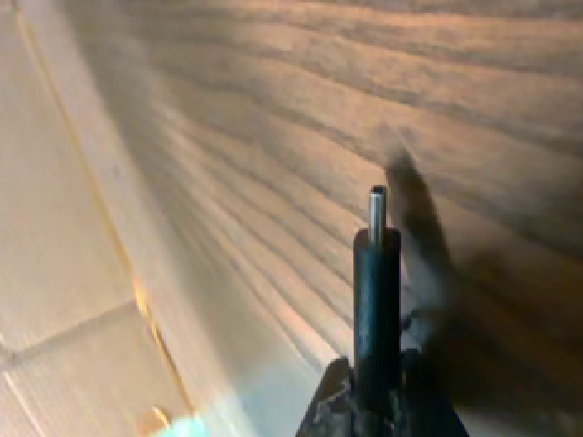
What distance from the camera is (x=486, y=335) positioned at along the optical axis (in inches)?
2.81

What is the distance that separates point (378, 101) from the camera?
7.2 centimetres

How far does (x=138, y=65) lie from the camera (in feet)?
0.64

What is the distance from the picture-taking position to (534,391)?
0.219 feet

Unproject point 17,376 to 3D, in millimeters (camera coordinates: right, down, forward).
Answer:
(-339, 198, 728)

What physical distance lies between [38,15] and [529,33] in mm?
460

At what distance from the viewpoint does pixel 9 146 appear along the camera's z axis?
0.65 m

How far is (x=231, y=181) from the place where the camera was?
15.2 centimetres

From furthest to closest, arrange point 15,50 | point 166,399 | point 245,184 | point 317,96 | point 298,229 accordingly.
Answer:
point 166,399 > point 15,50 > point 245,184 > point 298,229 > point 317,96

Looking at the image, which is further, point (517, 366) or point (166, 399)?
point (166, 399)

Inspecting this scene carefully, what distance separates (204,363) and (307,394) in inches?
9.15

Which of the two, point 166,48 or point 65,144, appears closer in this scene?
point 166,48

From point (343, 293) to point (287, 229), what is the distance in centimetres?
2.3

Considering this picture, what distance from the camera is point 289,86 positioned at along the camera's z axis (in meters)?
0.10

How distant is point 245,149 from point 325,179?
0.04 metres

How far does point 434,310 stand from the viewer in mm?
81

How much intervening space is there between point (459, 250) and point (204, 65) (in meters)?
0.09

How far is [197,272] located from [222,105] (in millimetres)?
143

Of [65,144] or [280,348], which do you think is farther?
[65,144]

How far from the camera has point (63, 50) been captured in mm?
381

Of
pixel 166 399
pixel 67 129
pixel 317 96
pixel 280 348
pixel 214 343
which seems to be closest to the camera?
pixel 317 96

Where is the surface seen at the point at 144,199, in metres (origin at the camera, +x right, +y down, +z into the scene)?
(-0.083, -0.011, 0.323)

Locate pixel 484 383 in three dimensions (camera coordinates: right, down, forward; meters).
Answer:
(0.029, 0.024, 0.077)
